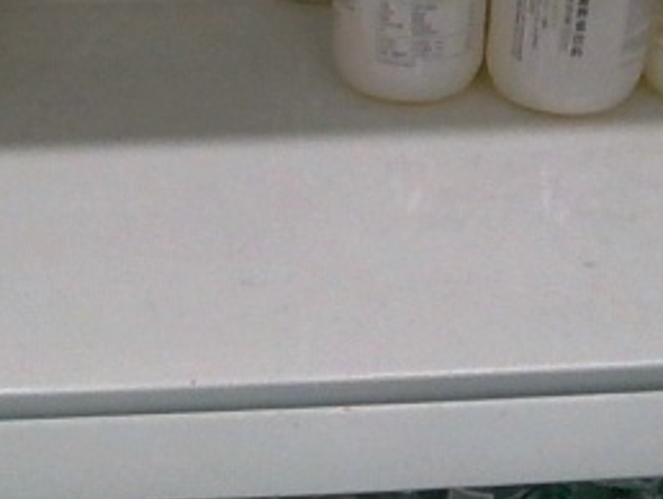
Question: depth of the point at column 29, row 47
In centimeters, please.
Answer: 48.8 cm

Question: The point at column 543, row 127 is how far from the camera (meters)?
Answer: 0.419 m

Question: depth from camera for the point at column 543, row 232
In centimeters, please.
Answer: 36.0 cm

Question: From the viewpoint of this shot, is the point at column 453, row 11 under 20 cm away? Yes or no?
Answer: no

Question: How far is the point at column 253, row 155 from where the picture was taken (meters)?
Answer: 0.404 m

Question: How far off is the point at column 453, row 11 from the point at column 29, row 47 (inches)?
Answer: 8.3 in

